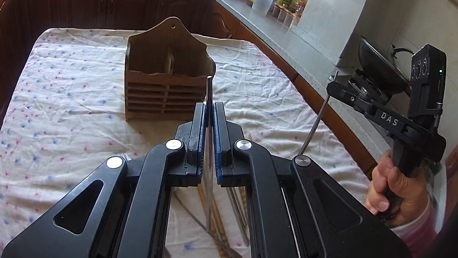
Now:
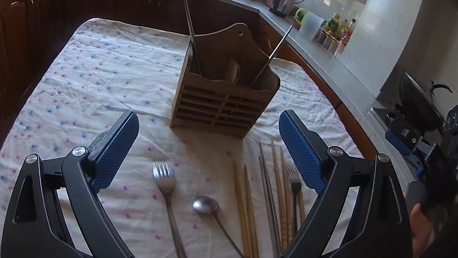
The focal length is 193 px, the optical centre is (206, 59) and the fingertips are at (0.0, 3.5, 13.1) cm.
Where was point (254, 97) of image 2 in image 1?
[193, 84]
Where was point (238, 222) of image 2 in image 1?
[199, 200]
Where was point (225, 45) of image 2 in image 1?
[160, 39]
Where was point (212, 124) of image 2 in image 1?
[162, 113]
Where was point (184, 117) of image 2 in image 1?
[135, 110]
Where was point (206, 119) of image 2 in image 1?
[155, 109]
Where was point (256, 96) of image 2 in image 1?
[194, 82]
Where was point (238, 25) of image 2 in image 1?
[170, 19]
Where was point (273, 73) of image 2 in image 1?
[209, 58]
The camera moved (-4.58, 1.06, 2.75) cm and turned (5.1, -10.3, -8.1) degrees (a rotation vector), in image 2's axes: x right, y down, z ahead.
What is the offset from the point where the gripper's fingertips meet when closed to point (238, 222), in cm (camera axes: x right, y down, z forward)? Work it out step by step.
Match in image 1: (199, 200)
Lens distortion: too large to triangulate
Depth by eye ~ 18.7 cm
Right of the camera ~ 4.3 cm
Down from the camera ~ 22.2 cm
Offset = (right, down, depth) - fingertips = (4.3, 22.2, 18.7) - (0.0, 3.5, 13.1) = (4.3, 18.7, 5.6) cm
Between the fingers? no
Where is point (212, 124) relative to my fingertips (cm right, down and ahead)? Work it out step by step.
Match in image 1: (162, 113)
Lens distortion: too large to triangulate
Depth by eye ~ 30.9 cm
Right of the camera ~ 1.0 cm
Down from the camera ~ 10.9 cm
Offset = (right, down, depth) - fingertips = (1.0, 10.9, 30.9) - (0.0, 3.5, 13.1) = (1.0, 7.4, 17.8) cm
Between the fingers? no
